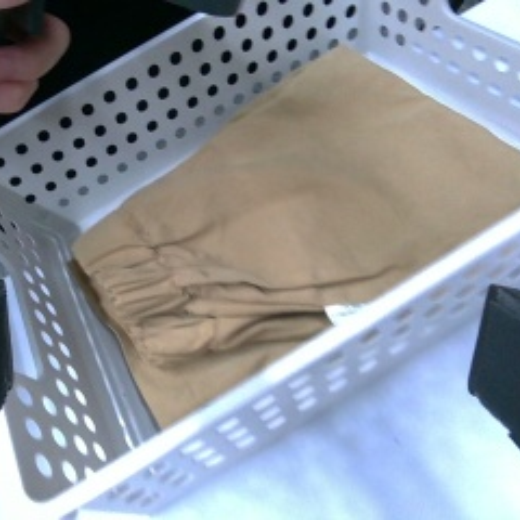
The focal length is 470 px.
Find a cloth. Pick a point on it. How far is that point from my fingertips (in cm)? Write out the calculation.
Where the fingertips would meet: pixel (229, 287), depth: about 11.2 cm
Cloth: pixel (349, 178), depth: about 25.4 cm
Forward = object depth - fingertip depth = 25.4 - 11.2 = 14.2 cm
Right of the fingertips: about 7.6 cm
Down from the fingertips: about -5.0 cm
Straight-line distance = sqrt(forward^2 + right^2 + down^2) = sqrt(14.2^2 + 7.6^2 + (-5.0)^2) = 16.9 cm
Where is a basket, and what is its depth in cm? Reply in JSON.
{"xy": [53, 170], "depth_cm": 28.7}
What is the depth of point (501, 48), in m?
0.236
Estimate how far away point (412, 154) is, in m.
0.254
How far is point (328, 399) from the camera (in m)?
0.203
